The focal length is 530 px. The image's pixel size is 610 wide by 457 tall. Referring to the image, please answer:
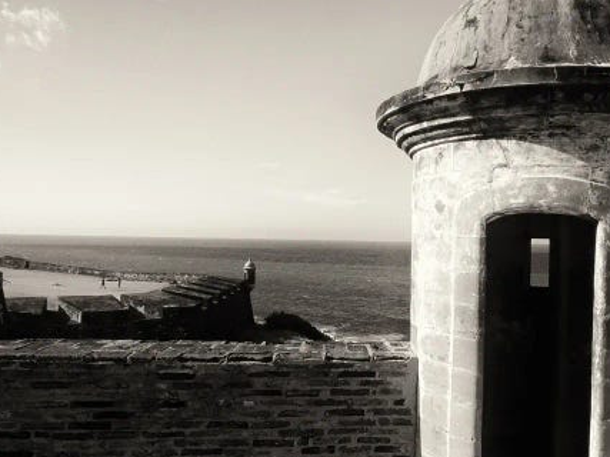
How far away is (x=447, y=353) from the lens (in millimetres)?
3665

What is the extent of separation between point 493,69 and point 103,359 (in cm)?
339

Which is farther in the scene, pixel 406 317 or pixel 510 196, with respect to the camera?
pixel 406 317

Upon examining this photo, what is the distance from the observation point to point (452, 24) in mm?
3914

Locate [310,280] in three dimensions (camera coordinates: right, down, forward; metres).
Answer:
(1.12, 6.94, 71.22)

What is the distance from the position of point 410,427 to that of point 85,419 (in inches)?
94.9

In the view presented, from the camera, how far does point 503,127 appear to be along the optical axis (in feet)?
11.0

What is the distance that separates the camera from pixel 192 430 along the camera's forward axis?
4129mm

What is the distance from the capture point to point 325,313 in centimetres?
4214

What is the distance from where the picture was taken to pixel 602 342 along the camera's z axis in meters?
3.21

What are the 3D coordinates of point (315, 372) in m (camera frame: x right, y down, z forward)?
(0.09, 1.08, 4.02)

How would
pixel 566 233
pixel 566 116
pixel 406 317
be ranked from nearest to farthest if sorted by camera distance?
pixel 566 116 → pixel 566 233 → pixel 406 317

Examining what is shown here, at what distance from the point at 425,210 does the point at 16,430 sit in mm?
3399

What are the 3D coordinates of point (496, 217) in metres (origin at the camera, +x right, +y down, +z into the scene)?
(1.31, -0.07, 3.47)

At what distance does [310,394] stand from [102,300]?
7.43 meters

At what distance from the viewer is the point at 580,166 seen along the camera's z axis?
3.21m

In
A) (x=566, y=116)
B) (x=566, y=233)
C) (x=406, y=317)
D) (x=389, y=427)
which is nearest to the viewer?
(x=566, y=116)

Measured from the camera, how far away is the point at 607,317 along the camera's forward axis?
3.21 m

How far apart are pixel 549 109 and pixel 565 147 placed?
0.90ft

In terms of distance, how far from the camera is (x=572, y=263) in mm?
5050

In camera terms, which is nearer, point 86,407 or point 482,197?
point 482,197

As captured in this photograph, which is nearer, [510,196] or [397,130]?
[510,196]

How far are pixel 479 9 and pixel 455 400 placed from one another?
281 centimetres
